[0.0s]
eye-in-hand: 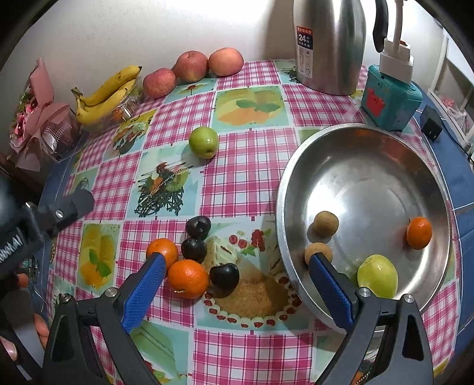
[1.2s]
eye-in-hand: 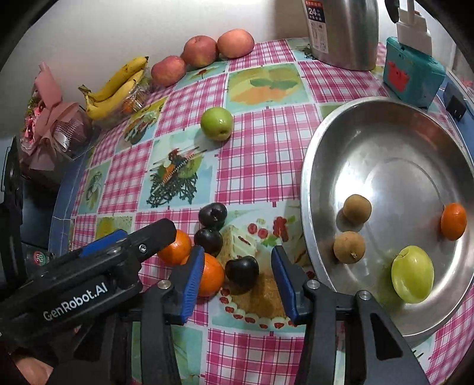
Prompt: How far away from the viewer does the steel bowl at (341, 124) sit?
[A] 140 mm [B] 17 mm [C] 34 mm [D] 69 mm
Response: A

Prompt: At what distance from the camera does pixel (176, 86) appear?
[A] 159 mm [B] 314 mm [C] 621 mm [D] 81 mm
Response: B

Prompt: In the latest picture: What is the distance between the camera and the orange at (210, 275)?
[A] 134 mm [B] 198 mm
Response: A

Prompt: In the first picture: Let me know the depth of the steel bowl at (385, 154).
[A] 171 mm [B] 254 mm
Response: A

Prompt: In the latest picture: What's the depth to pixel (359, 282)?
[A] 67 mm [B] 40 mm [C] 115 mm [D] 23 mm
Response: C

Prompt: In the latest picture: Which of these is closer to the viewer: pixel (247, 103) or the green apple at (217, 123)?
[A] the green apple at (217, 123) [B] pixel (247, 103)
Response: A

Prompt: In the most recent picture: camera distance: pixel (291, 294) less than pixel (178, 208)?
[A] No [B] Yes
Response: B

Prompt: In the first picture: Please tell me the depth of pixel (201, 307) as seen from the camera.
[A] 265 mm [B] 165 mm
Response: B

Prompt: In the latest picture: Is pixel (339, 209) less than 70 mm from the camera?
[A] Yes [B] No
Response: B

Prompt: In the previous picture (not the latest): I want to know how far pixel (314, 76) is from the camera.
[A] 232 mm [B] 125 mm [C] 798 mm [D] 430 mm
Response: A

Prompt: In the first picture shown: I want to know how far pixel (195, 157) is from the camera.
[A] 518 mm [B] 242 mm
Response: B

